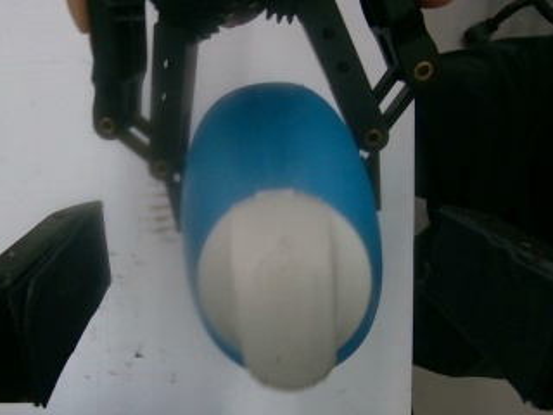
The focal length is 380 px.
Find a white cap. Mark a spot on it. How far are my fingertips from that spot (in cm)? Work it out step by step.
Where the fingertips would meet: pixel (260, 232), depth: about 11.4 cm
White cap: pixel (286, 280), depth: about 7.2 cm
Ahead = object depth - fingertip depth = 7.2 - 11.4 = -4.2 cm
Right of the fingertips: about 0.1 cm
Down from the fingertips: about 0.7 cm
Distance = sqrt(ahead^2 + right^2 + down^2) = sqrt((-4.2)^2 + 0.1^2 + 0.7^2) = 4.3 cm
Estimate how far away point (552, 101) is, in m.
0.42
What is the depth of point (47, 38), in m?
0.40
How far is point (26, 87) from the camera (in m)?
0.40
